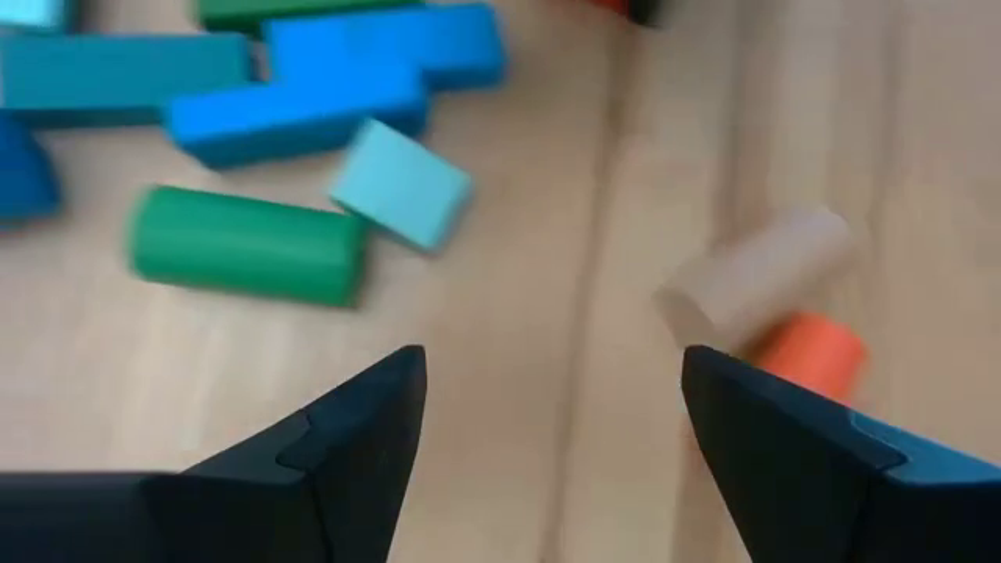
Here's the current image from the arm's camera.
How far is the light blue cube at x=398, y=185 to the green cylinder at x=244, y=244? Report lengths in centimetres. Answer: 4.8cm
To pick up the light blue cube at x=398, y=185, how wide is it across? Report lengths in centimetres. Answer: 3.9cm
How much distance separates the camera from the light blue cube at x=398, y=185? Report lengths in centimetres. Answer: 16.0cm
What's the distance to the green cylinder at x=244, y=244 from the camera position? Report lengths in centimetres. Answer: 14.3cm
